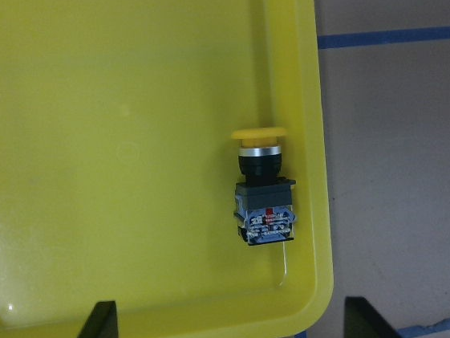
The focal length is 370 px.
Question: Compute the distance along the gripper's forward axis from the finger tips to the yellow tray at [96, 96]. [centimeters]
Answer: 10.6 cm forward.

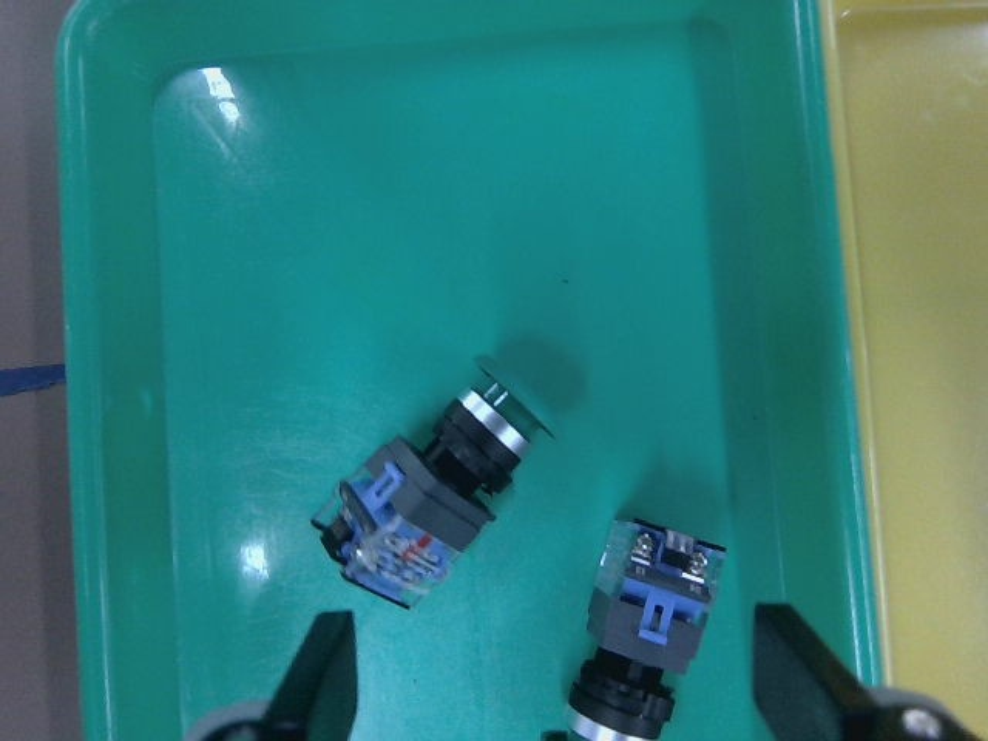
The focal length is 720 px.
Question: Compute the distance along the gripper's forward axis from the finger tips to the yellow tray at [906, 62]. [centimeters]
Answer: 11.9 cm forward.

